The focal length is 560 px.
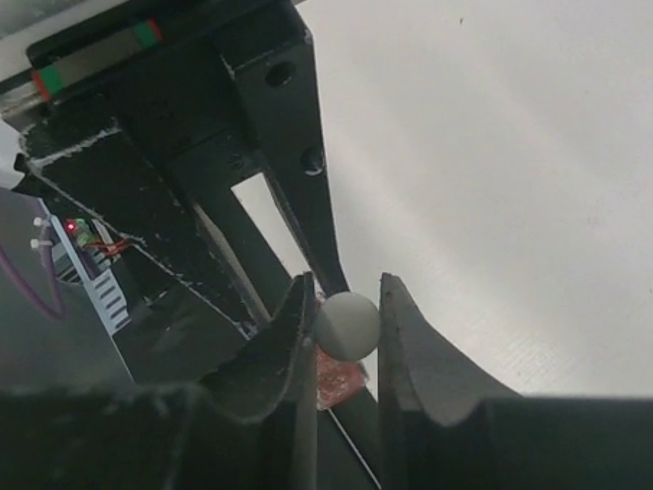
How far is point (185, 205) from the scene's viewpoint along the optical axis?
161 millimetres

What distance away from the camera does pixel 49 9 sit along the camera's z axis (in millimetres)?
81

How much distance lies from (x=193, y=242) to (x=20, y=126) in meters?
0.054

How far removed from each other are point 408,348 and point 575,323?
0.387 meters

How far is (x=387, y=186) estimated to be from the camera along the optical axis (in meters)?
0.496

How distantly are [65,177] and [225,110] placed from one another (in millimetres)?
50

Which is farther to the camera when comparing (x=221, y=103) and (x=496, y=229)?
(x=496, y=229)

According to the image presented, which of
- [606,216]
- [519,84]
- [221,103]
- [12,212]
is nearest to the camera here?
[221,103]

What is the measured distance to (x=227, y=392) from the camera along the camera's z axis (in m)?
0.076

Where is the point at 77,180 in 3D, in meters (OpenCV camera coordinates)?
(-0.058, -0.015, 0.134)

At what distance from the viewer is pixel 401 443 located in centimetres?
6.6

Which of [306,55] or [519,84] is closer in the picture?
[306,55]

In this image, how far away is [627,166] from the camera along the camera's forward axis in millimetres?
451

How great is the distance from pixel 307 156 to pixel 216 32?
1.77 inches

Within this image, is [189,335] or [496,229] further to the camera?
[189,335]

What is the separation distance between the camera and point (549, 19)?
49.8cm

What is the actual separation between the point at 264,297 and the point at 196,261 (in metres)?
0.334

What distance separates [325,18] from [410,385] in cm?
53.6

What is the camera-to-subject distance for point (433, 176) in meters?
0.488

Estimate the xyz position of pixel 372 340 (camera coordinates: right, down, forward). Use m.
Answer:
(0.010, 0.021, 0.126)

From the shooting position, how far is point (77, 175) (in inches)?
5.22

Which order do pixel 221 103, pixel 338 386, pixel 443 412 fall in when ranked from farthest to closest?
pixel 338 386, pixel 221 103, pixel 443 412

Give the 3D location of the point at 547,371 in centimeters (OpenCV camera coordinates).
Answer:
(17.1, 9.8, 43.0)
